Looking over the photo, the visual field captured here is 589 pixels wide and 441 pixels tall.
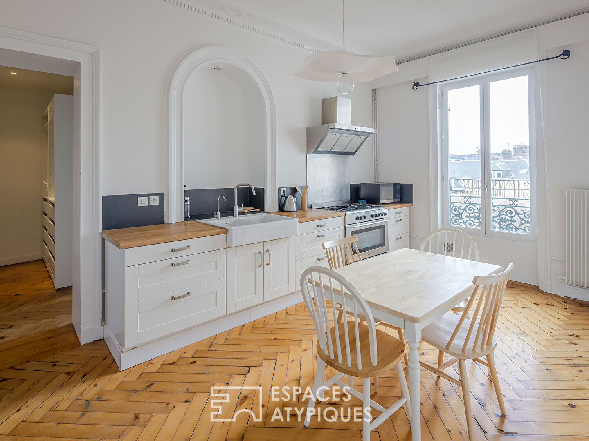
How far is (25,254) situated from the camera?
17.4 feet

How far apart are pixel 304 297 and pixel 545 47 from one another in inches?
154

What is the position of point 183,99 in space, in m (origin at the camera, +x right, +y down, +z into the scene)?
(-1.02, -1.12, 3.07)

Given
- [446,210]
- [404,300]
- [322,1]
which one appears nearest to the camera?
[404,300]

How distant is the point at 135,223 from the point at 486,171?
13.1 ft

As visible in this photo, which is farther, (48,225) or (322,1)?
(48,225)

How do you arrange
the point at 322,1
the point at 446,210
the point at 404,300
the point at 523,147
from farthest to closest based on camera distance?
the point at 446,210, the point at 523,147, the point at 322,1, the point at 404,300

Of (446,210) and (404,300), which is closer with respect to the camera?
(404,300)

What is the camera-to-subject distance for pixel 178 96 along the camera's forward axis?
3.04 m

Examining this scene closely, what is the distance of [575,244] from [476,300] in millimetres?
1181

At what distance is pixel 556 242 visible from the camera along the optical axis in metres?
3.66

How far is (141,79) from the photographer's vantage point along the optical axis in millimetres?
2825

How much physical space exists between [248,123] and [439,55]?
2.65m

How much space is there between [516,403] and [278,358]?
1.50m

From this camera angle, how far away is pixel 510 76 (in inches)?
154

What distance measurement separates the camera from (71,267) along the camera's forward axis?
402 cm

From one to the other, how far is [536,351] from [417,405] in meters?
1.63

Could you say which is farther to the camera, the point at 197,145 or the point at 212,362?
the point at 197,145

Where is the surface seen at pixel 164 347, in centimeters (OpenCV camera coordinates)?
(-99, 97, 254)

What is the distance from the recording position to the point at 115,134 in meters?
2.71

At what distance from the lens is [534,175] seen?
12.4ft

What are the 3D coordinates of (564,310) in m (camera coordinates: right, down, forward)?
(2.60, 0.87, 3.25)

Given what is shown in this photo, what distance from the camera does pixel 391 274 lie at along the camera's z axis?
6.81 feet
